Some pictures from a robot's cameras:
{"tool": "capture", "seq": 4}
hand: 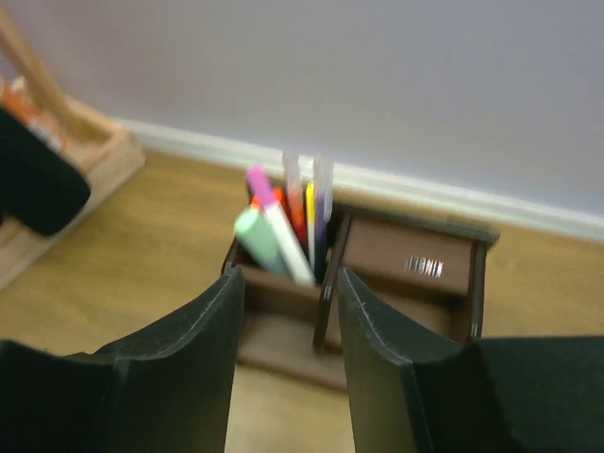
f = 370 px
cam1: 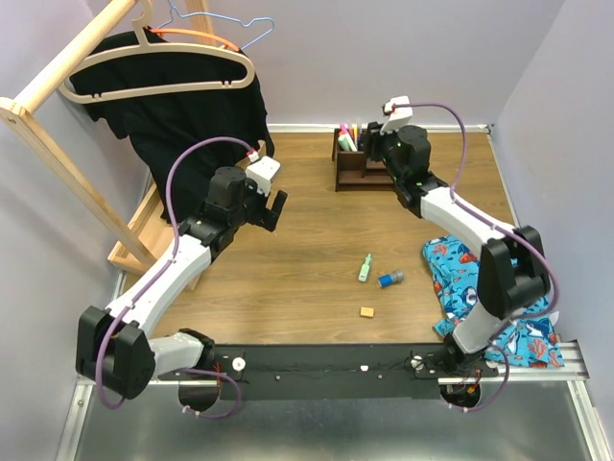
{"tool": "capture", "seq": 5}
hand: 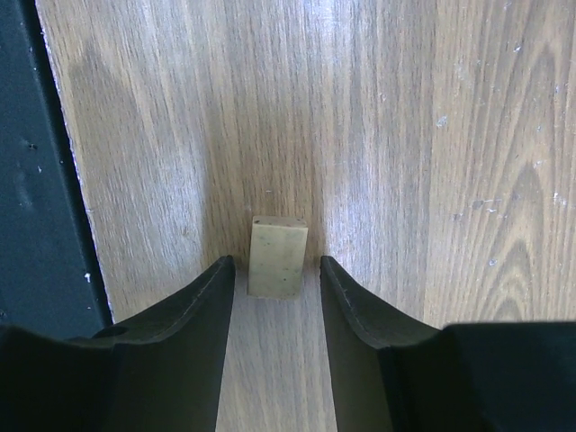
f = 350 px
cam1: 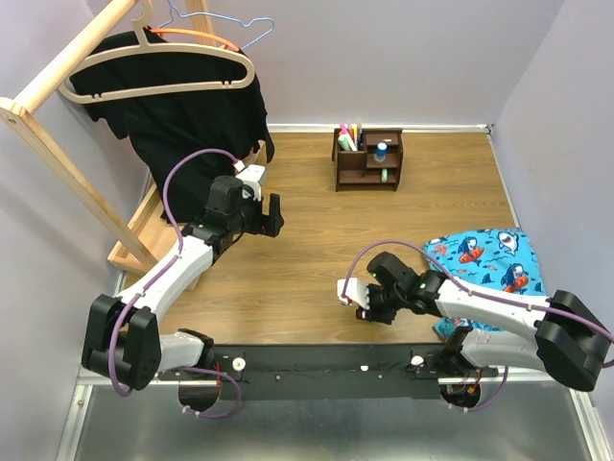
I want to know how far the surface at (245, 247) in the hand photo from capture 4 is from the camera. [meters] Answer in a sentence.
The distance from the camera to the surface at (245, 247) in the hand photo from capture 4 is 0.281m.
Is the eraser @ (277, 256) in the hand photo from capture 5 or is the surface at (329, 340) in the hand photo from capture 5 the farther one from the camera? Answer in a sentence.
Comparing the surface at (329, 340) in the hand photo from capture 5 and the eraser @ (277, 256) in the hand photo from capture 5, the more distant object is the eraser @ (277, 256) in the hand photo from capture 5.
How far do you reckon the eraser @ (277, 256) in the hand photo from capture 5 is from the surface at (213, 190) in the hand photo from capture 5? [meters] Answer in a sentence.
From the eraser @ (277, 256) in the hand photo from capture 5 to the surface at (213, 190) in the hand photo from capture 5 it is 0.037m.
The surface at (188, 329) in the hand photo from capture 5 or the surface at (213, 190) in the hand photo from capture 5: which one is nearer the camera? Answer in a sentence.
Looking at the surface at (188, 329) in the hand photo from capture 5 and the surface at (213, 190) in the hand photo from capture 5, the camera sits closer to the surface at (188, 329) in the hand photo from capture 5.
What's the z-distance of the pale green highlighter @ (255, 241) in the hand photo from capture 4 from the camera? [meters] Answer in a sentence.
Seen from the camera, the pale green highlighter @ (255, 241) in the hand photo from capture 4 lies at a depth of 0.272m.
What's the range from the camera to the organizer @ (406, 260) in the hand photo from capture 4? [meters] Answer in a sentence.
Seen from the camera, the organizer @ (406, 260) in the hand photo from capture 4 lies at a depth of 0.278m.
